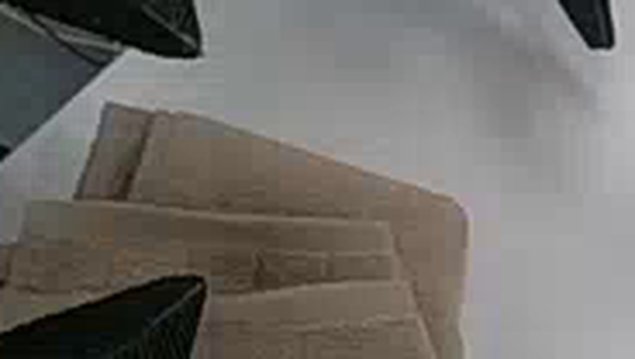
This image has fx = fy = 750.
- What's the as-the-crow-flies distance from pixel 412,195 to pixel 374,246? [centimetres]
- approximately 5 cm
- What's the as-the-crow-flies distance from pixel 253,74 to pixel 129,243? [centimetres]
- approximately 15 cm
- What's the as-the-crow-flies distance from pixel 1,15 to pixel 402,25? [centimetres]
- approximately 117 cm
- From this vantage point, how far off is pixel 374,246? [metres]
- approximately 0.35 m
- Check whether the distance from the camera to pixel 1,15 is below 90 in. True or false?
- true
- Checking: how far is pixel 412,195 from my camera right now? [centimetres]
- approximately 39 cm
